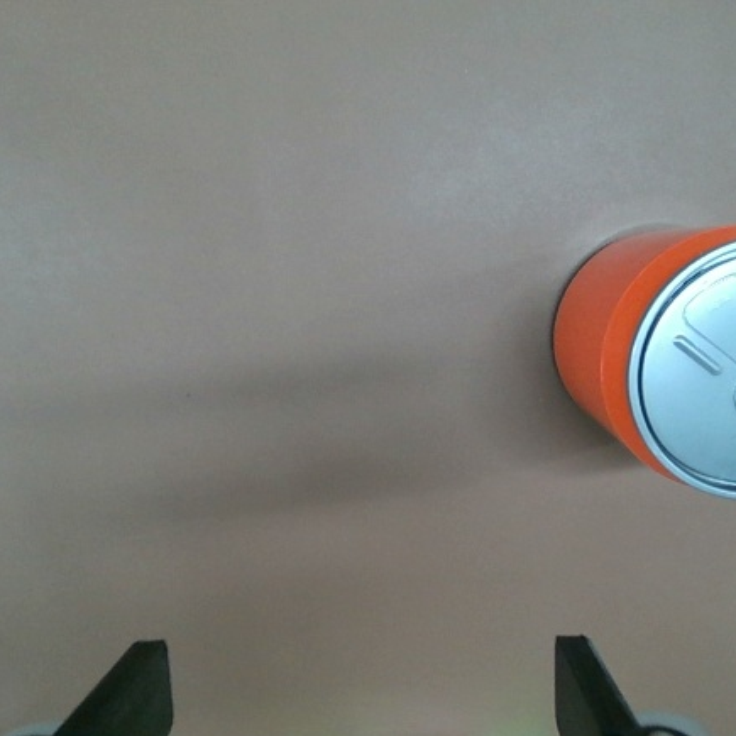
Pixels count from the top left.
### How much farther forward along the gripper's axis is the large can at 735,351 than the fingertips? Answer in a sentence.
Projected onto the approach axis, the distance from the fingertips to the large can at 735,351 comes to 24.2 cm.

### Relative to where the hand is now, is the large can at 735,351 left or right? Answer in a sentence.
To line up with the large can at 735,351, the gripper must shift right.

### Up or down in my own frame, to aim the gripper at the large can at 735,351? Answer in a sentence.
In the end effector's frame, pointing straight at the large can at 735,351 requires the gripper to move up.

